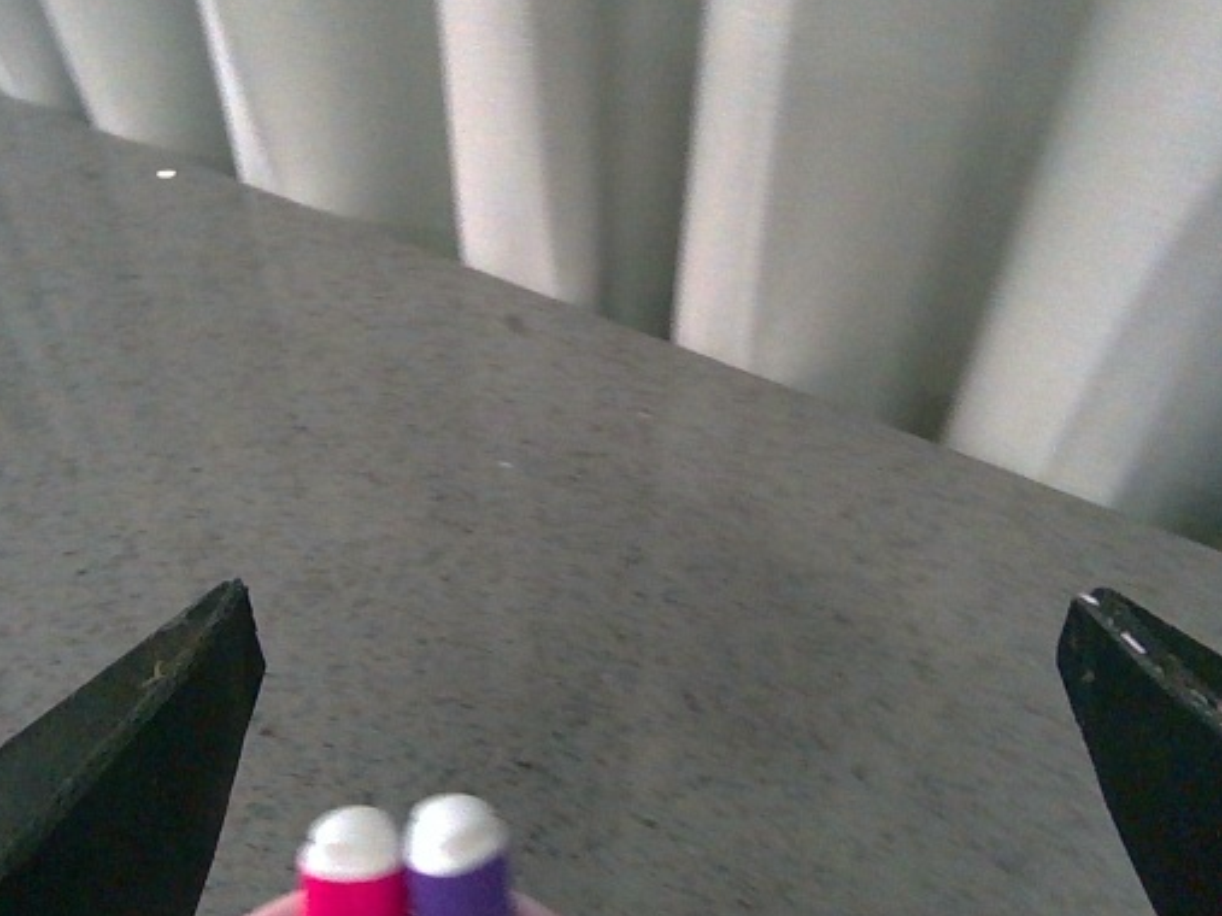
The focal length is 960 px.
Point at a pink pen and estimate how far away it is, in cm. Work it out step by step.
Position in the image: (353, 905)
Edges: (300, 884), (403, 884)
Size in pixels = 403 − 300 = 103 px
Real size ≈ 1.5 cm
Depth = focal length × real size / size in pixels = 960 × 1.5 / 103 = 14.0 cm
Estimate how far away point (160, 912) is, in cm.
8.1
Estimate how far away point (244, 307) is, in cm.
44.9
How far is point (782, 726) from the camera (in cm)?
28.5
